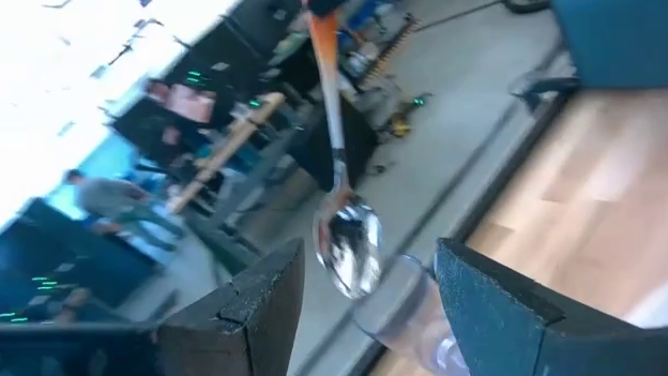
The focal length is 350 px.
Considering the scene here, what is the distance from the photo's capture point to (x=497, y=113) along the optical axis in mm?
2237

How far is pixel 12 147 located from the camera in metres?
3.243

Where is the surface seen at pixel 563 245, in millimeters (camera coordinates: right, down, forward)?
(268, 68, 397)

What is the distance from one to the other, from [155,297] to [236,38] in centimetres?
315.6

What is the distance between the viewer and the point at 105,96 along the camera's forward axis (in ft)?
10.764

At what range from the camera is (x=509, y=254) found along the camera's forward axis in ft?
1.437

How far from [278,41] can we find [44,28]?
2.008 m

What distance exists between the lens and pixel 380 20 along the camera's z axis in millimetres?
4736

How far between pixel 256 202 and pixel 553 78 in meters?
2.994

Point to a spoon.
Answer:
(352, 244)

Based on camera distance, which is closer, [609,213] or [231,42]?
[609,213]

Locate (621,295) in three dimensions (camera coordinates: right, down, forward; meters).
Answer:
(0.278, 0.104, 0.326)

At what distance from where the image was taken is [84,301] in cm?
325.8

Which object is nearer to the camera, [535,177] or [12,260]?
[535,177]

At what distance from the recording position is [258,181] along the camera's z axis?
9.673 ft

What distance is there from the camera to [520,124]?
1.990 meters

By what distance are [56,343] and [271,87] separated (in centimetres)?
355.8

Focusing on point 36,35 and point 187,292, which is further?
point 187,292
